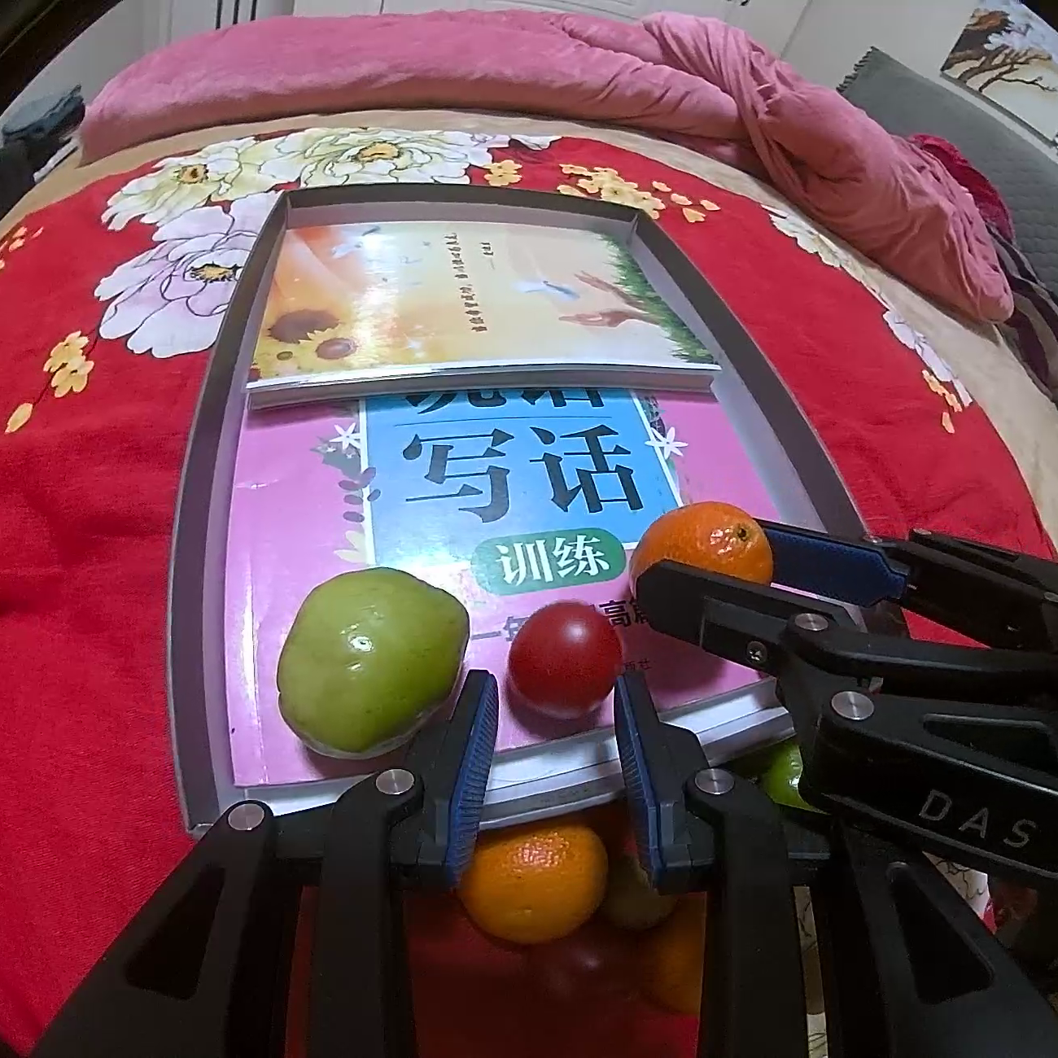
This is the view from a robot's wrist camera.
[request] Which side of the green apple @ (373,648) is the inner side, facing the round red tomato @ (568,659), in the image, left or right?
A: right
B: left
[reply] A
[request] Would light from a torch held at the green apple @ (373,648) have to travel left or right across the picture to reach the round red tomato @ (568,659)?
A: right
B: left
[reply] A
